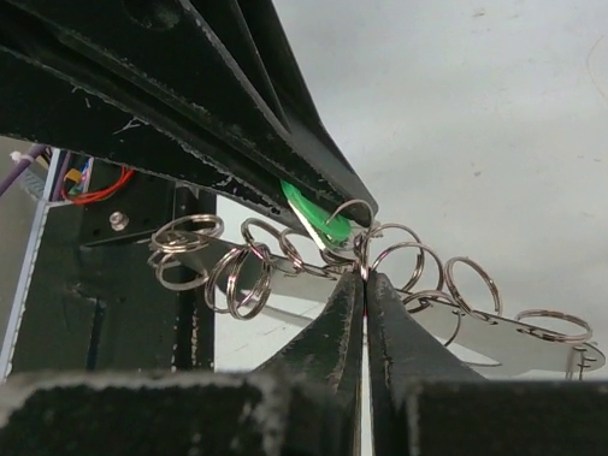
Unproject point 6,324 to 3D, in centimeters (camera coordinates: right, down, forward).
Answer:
(-21.0, 6.9, 39.6)

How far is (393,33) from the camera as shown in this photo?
17.70 inches

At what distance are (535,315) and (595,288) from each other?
41mm

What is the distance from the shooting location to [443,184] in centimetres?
35.9

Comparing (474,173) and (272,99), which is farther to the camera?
(474,173)

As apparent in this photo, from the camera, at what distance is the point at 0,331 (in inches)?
15.53

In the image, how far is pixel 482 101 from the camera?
1.267 ft

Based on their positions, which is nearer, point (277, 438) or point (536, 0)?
point (277, 438)

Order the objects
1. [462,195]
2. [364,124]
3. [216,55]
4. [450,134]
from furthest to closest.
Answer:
[364,124] → [450,134] → [462,195] → [216,55]

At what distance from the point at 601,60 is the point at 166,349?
1.257 ft

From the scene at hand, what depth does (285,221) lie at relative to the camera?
0.429 feet

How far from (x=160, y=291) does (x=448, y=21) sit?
32.5 cm

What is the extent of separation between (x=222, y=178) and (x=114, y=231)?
314 millimetres

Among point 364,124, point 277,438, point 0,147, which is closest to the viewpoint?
point 277,438

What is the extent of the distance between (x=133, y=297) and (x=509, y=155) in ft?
0.93

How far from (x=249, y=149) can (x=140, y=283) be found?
0.961 ft

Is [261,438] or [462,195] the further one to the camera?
[462,195]

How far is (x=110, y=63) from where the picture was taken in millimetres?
92

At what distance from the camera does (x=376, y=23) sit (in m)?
0.46

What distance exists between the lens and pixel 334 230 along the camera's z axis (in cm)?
12.7

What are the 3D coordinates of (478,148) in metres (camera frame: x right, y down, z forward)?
(0.128, -0.058, 0.366)

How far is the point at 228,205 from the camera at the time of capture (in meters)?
0.40

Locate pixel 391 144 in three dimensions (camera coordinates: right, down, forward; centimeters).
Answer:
(6.7, -6.3, 38.9)
